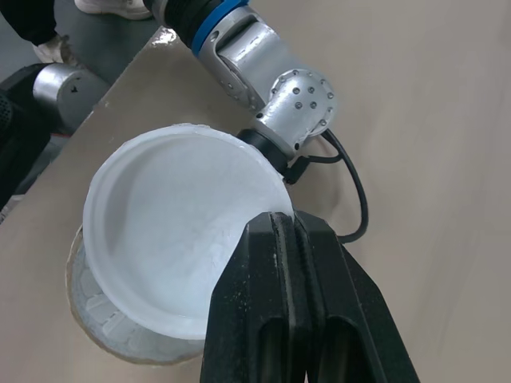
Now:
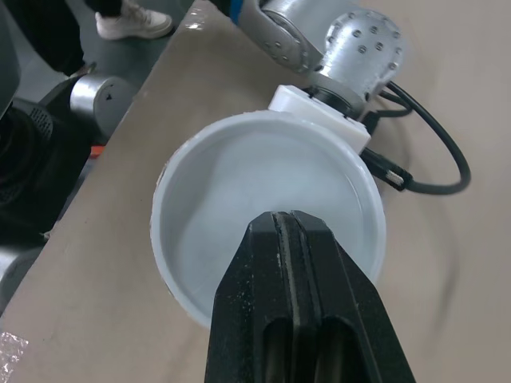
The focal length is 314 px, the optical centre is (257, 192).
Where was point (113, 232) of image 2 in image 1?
[59, 234]
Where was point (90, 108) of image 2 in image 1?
[54, 98]
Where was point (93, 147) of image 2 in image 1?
[53, 134]
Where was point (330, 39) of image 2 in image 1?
[274, 91]
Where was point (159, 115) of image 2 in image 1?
[117, 127]
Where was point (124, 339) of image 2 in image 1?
[58, 333]
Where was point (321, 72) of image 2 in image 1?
[260, 119]
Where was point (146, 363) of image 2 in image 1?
[75, 355]
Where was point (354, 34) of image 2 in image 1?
[294, 91]
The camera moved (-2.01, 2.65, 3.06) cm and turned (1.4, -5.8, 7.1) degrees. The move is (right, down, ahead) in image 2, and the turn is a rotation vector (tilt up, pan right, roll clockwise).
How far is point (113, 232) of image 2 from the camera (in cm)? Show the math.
Match in image 1: (59, 234)
Lens distortion: small
Corrected for the turn = (59, 234) rotated by (-1.4, 5.8, -7.1) degrees = (107, 260)
Disparity in y = 260 - 232 = 28 px
Pixels from centre = 260 - 192 = 68 px
Depth = (focal length * move down - pixels from centre * move ahead) / disparity = (314 * 2.65 - 68 * 3.06) / 28 = (832.1 - 208.08) / 28 = 624.02 / 28 = 22.3 cm
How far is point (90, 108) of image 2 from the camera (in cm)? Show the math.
Match in image 1: (54, 98)
Lens distortion: small
Corrected for the turn = (54, 98) rotated by (-1.4, 5.8, -7.1) degrees = (89, 134)
Disparity in y = 134 - 108 = 26 px
Pixels from centre = 134 - 192 = -58 px
Depth = (focal length * move down - pixels from centre * move ahead) / disparity = (314 * 2.65 - (-58) * 3.06) / 26 = (832.1 - (-177.48)) / 26 = 1009.58 / 26 = 38.8 cm
